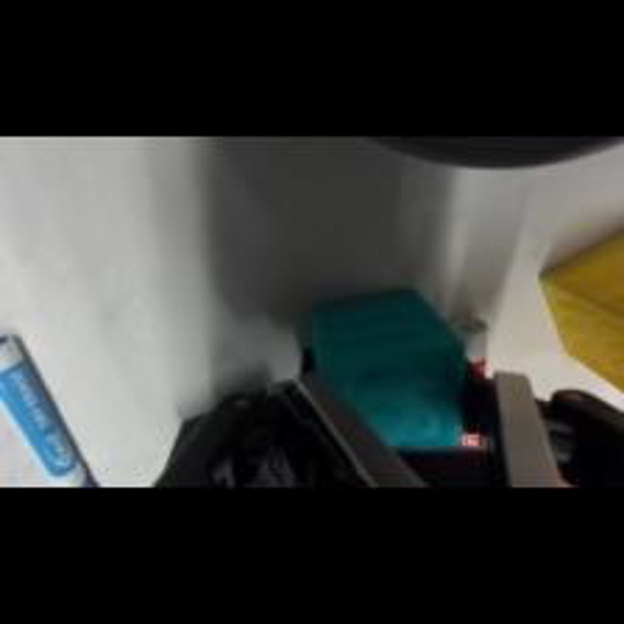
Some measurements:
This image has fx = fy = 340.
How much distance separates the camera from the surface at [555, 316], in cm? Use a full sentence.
The surface at [555, 316] is at a depth of 17.9cm.
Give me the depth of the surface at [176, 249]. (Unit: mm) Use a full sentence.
Measured from the camera, the surface at [176, 249] is 153mm away.
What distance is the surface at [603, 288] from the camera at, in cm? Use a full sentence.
From the lens, the surface at [603, 288] is about 14.8cm away.
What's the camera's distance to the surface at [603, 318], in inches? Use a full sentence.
The surface at [603, 318] is at a depth of 5.6in.
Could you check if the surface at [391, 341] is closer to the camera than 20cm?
yes
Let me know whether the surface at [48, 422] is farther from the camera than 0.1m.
yes
